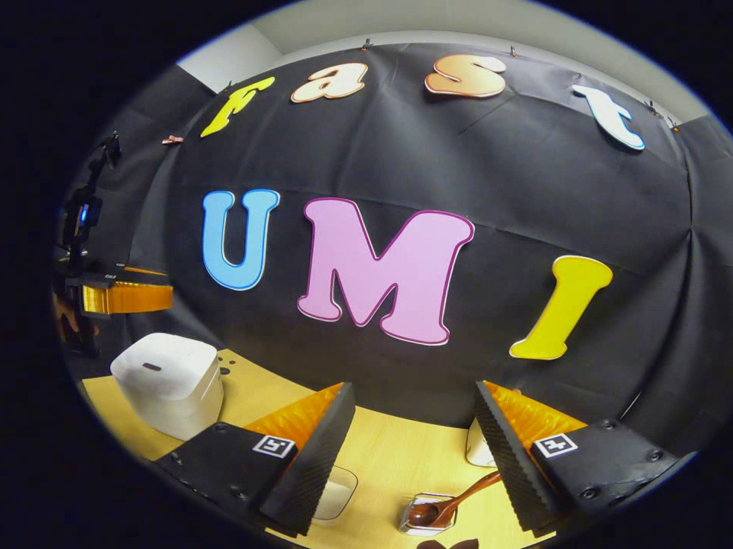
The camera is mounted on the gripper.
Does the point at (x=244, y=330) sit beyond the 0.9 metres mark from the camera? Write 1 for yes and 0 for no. 0
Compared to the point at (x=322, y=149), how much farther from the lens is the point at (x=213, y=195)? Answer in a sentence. The point at (x=213, y=195) is farther by 0.113 metres.
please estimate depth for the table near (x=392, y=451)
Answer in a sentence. The camera is 0.438 metres from the table near (x=392, y=451).
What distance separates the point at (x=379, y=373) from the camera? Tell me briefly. Somewhere near 0.555 metres.
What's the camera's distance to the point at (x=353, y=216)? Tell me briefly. 0.480 metres, roughly.
